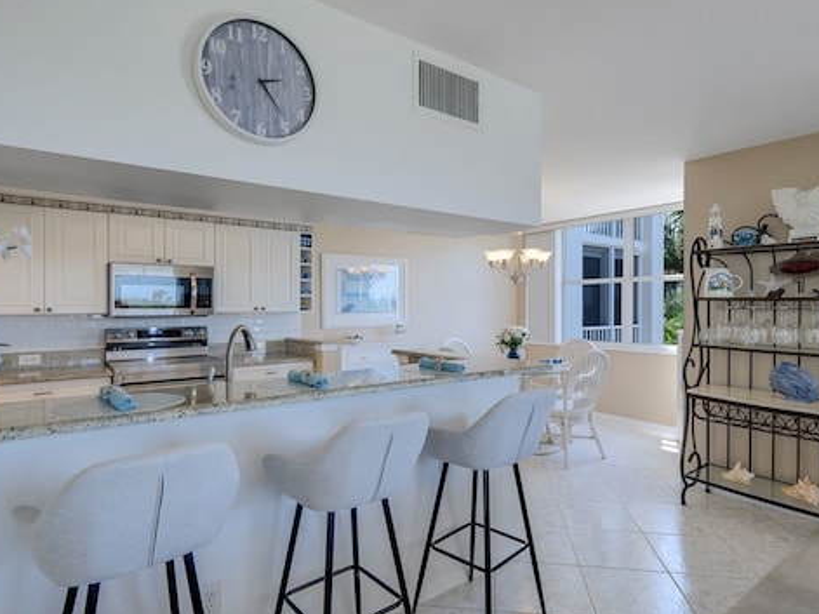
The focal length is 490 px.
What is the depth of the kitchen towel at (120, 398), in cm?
164.9
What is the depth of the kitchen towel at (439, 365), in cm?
256.6
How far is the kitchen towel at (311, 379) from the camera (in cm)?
207.6
